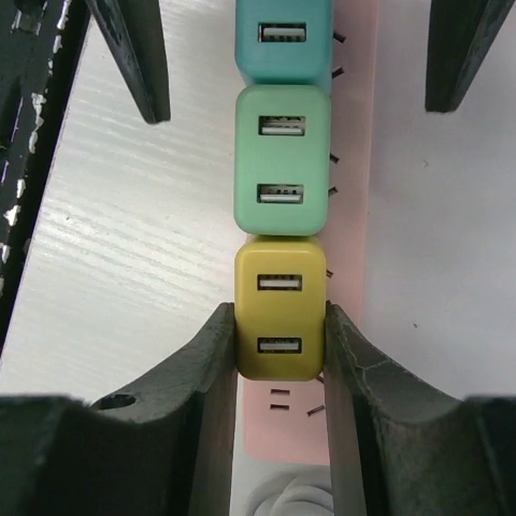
Q1. Viewed upside down, would the teal plug at pixel x=283, y=110 look higher in the photo than the pink strip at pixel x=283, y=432?
A1. no

Q2. Adding atmospheric haze in post, where far objects fade toward gray, which of the yellow plug at pixel x=280, y=263 or the pink strip would fade more toward gray?
A2. the pink strip

Q3. If a banner gradually covered the image from the top down, which of the yellow plug at pixel x=280, y=263 or the pink strip would be hidden first?
A3. the yellow plug

